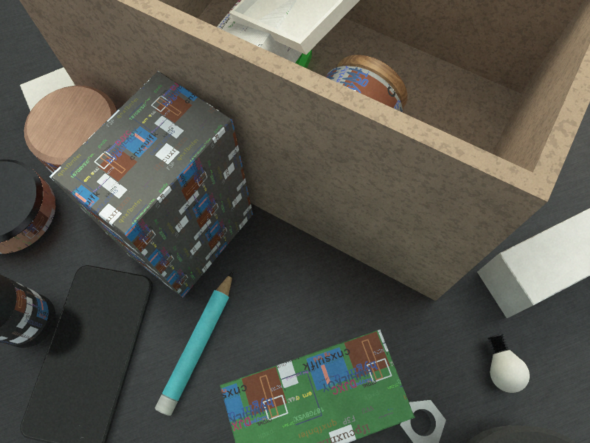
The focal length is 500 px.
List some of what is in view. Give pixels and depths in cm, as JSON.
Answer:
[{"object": "marker", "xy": [194, 348], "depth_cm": 42.7}, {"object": "box", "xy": [320, 396], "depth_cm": 36.1}, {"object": "bulb", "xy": [507, 367], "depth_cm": 40.6}]

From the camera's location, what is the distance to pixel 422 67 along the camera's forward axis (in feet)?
1.795

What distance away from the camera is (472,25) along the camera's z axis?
49.3 centimetres

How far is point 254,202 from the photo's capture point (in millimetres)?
485

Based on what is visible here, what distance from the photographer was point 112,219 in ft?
1.009

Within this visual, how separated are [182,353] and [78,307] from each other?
4.09 inches

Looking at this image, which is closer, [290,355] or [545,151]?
[545,151]

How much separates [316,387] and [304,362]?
0.064 feet

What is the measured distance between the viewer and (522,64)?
502 millimetres

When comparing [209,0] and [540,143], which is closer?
[540,143]

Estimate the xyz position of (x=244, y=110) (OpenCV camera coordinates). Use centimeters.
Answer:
(-3.4, -7.4, 33.6)

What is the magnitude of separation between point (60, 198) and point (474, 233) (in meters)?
0.388

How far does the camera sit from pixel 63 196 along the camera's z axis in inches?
19.52

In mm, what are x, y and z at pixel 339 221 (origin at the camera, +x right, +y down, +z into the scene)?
(37, 0, 415)

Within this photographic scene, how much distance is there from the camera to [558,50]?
0.410 m

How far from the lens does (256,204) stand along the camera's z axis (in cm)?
48.8

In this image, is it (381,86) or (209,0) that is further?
(209,0)

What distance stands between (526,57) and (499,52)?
0.026 m
